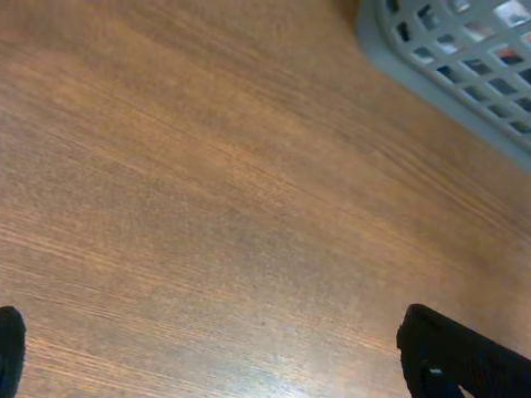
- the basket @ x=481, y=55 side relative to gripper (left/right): Right
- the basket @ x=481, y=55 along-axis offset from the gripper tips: 24 centimeters
